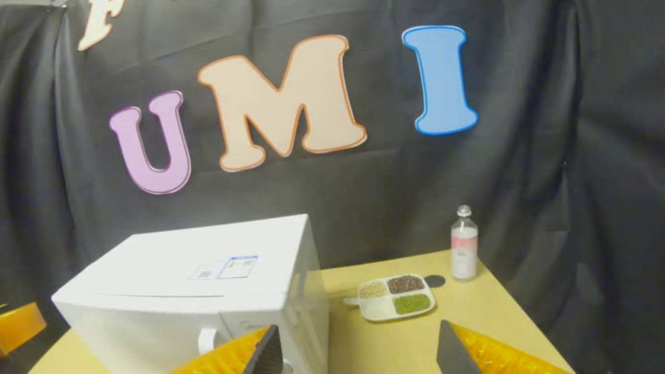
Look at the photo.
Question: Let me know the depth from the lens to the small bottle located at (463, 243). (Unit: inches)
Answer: ~23.2 inches.

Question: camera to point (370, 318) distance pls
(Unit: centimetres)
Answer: ~54.6 centimetres.

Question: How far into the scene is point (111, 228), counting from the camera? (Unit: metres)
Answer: ~0.812 metres.

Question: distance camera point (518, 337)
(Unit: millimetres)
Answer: ~399 millimetres.

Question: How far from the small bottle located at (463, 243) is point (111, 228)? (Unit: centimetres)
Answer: ~103.1 centimetres.

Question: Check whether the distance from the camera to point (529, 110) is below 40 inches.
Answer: Yep.

